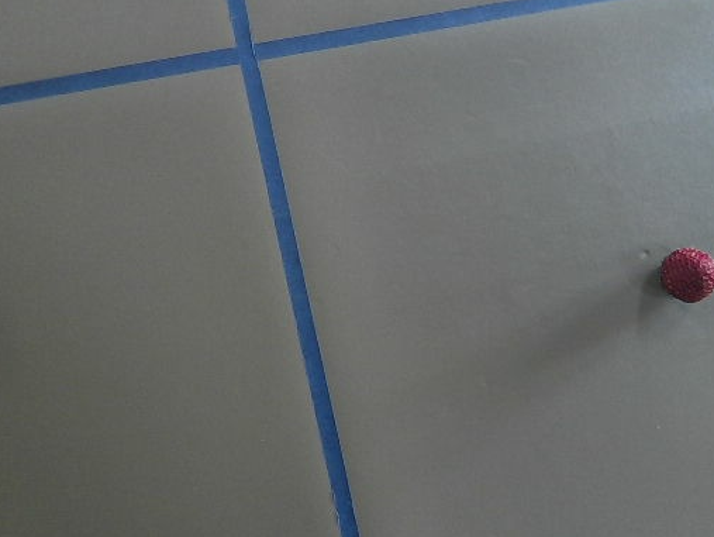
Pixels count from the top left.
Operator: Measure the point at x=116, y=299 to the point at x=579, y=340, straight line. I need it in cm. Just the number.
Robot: 26.1
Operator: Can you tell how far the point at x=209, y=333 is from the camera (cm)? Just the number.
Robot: 35.9
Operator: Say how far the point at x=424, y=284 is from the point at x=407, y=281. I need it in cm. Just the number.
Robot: 1.0
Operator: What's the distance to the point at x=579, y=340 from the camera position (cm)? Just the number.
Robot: 37.8
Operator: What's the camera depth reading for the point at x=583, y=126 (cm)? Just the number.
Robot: 38.5
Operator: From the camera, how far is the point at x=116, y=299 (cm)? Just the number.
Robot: 35.6
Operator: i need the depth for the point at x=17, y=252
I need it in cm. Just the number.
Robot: 35.2
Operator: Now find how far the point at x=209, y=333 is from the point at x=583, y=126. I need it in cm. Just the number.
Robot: 24.7
